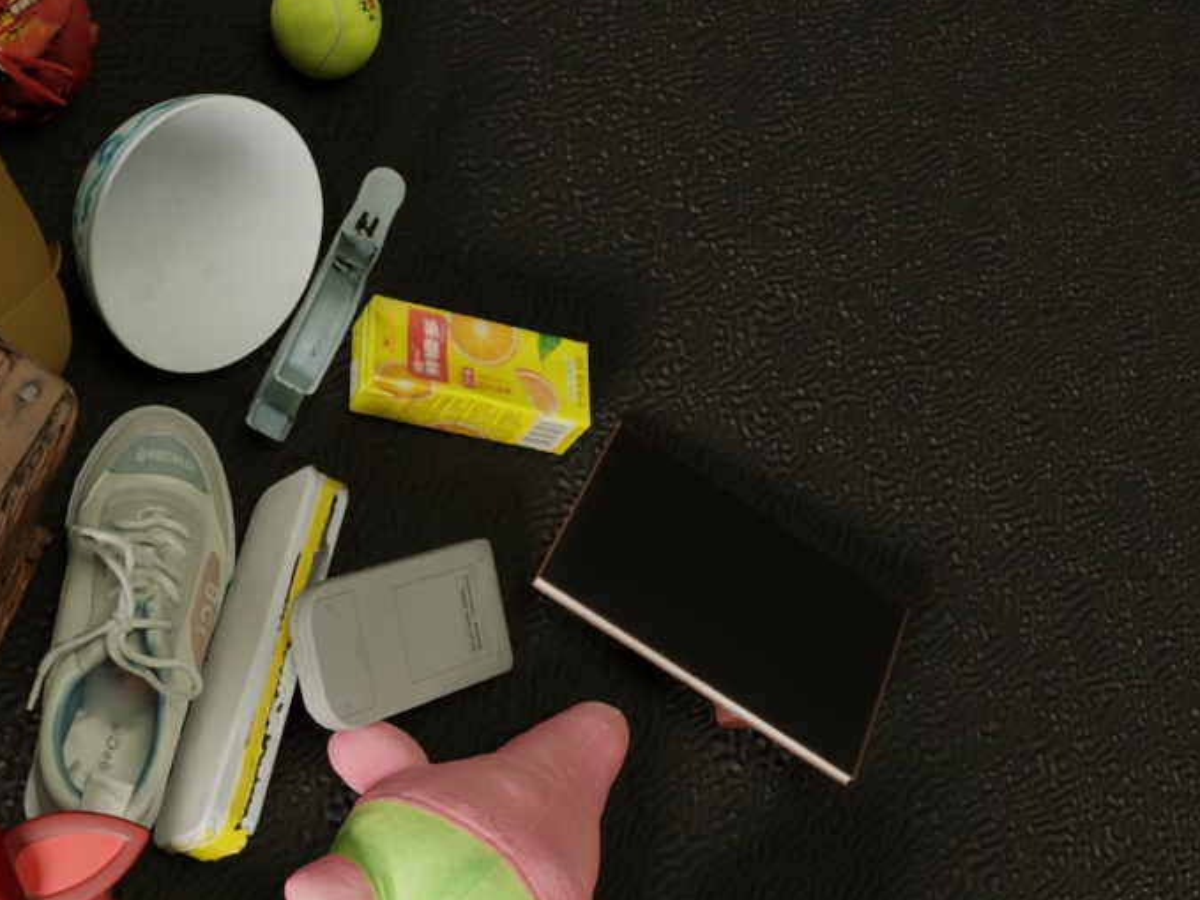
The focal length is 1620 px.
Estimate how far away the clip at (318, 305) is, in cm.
90.6
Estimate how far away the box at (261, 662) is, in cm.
81.5
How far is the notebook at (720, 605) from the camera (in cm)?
93.7
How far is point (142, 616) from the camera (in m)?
0.743
